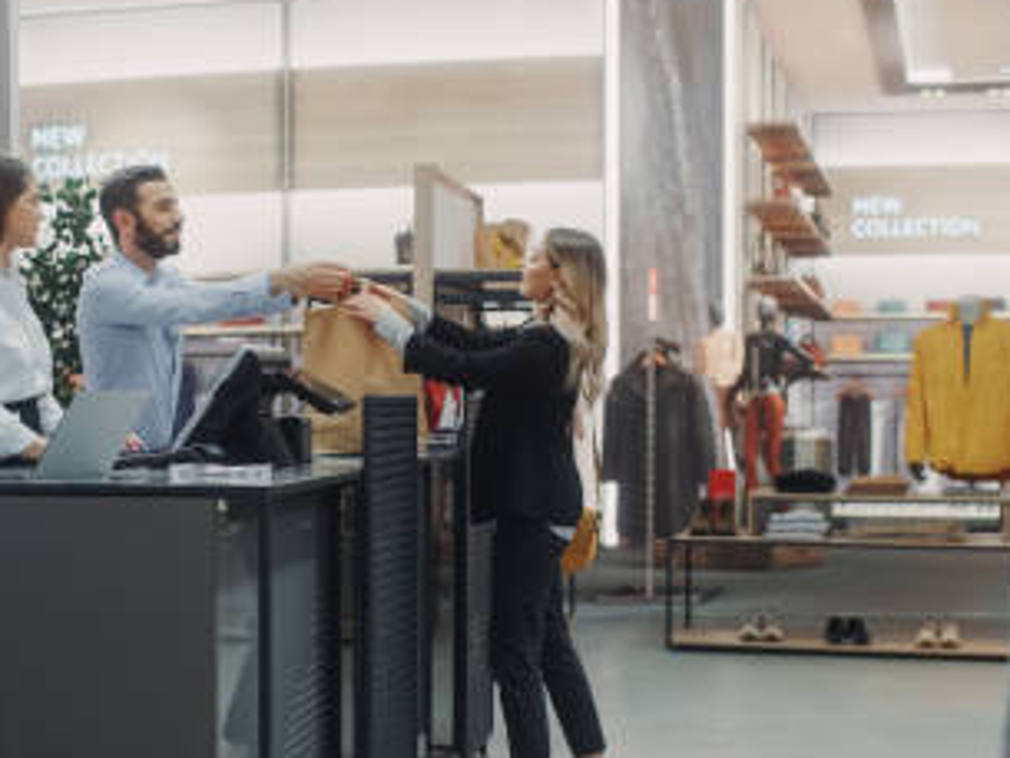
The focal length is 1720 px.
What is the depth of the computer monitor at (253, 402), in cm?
365.2
